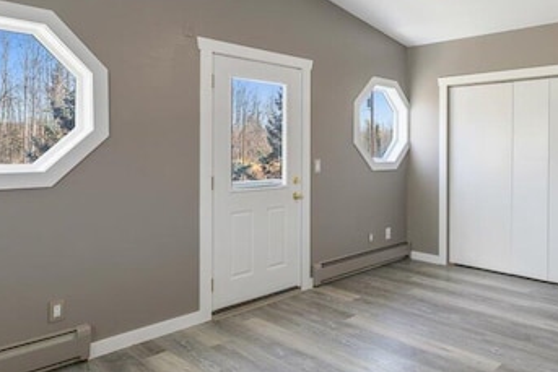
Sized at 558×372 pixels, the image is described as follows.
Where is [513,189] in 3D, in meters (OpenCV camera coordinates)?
(2.43, 0.04, 4.47)

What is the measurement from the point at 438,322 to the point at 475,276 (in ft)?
4.46

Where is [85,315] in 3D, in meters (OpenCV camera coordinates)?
(-1.19, 0.82, 3.37)

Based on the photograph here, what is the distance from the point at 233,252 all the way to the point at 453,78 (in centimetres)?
299

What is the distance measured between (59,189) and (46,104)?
0.53 metres

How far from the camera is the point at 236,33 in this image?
3883 mm

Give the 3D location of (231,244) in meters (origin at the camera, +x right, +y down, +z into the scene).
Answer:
(-0.35, 0.47, 4.05)

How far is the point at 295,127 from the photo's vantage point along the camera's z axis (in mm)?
4339

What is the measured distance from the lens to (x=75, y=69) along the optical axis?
3246 mm

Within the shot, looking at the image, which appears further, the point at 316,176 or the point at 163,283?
the point at 316,176

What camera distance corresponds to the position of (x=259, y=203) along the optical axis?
418cm

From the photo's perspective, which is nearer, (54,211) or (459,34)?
(54,211)

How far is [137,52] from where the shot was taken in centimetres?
344

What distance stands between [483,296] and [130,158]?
3.13m

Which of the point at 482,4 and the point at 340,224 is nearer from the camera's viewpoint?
the point at 482,4

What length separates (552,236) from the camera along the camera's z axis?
4172mm

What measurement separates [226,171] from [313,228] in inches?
43.1

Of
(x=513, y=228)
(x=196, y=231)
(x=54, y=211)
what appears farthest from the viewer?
(x=513, y=228)

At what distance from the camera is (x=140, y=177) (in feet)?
11.6

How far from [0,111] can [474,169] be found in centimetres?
412

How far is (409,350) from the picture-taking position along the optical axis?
310 centimetres

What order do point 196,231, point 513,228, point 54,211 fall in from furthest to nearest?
point 513,228
point 196,231
point 54,211

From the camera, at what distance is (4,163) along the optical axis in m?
3.10
